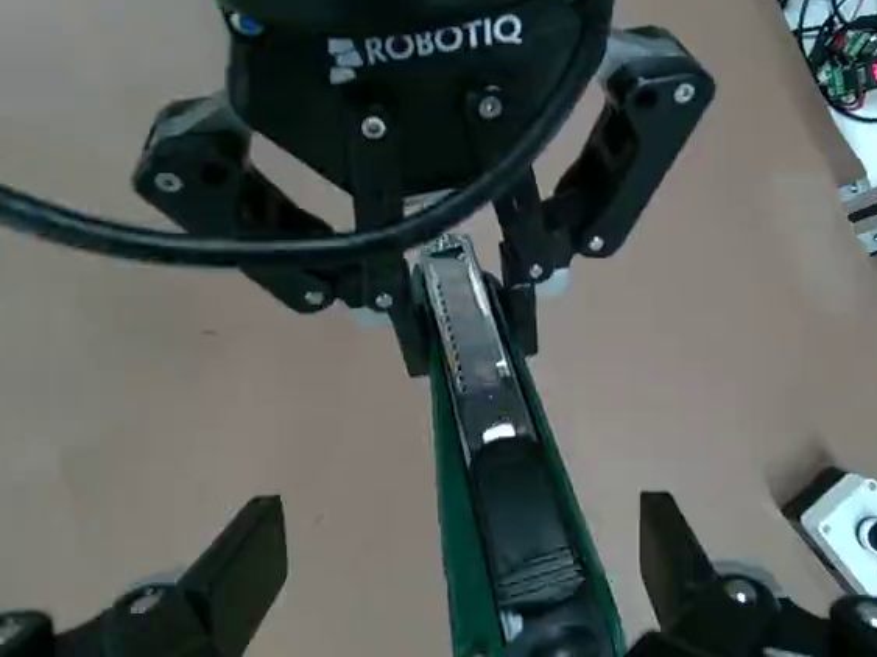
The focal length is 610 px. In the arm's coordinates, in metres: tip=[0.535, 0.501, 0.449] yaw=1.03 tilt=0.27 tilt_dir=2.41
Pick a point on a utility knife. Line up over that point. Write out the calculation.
Utility knife: at (496, 486)
Spot straight below the gripper: (467, 497)
Error right in the picture ≈ 0.006 m
Error up in the picture ≈ 0.009 m
Picture right, in the arm's axes = (cos(yaw), sin(yaw)) = (cos(1.03), sin(1.03)) = (0.515, 0.857)
Picture up, in the arm's axes = (-sin(yaw), cos(yaw)) = (-0.857, 0.515)
Move = error right × picture right + error up × picture up = 0.006 × (0.515, 0.857) + 0.009 × (-0.857, 0.515) = (-0.005, 0.010) m
Goal = tip + move = (0.535, 0.501) + (-0.005, 0.010) = (0.530, 0.511) m
Length of the move = √((-0.005)² + 0.010²) = 0.011 m
Lined up to begin with (within 0.02 m)? 0.011 < 0.02, so yes
